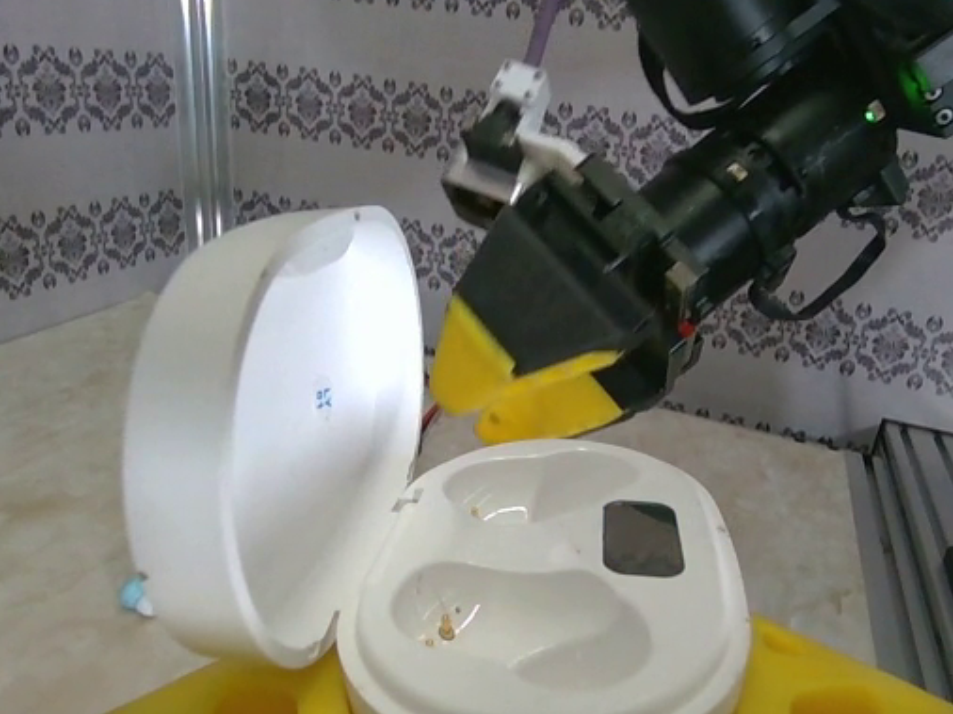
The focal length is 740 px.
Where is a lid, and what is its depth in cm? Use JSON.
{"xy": [268, 421], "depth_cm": 7.8}
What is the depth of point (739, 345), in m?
0.696
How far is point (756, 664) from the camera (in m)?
0.070
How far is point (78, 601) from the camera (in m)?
0.370
